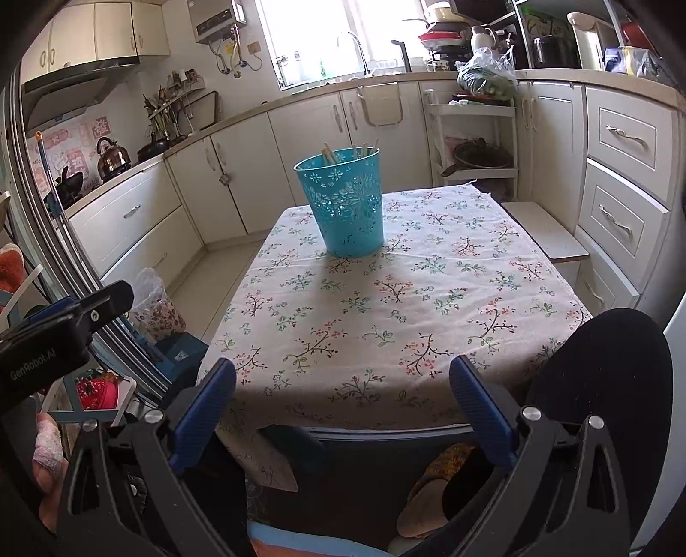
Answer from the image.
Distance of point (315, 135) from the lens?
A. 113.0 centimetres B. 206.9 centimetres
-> A.
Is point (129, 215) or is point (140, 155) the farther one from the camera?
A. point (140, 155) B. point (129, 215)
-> A.
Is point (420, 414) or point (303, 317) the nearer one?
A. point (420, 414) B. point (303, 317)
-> A.
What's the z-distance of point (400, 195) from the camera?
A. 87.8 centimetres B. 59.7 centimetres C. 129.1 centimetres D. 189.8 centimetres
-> B.
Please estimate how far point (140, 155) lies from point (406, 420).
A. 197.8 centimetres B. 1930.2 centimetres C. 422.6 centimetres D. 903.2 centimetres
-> A.
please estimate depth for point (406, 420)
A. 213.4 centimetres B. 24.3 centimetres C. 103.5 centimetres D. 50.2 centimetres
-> B.
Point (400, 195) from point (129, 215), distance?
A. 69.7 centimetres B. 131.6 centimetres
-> B.
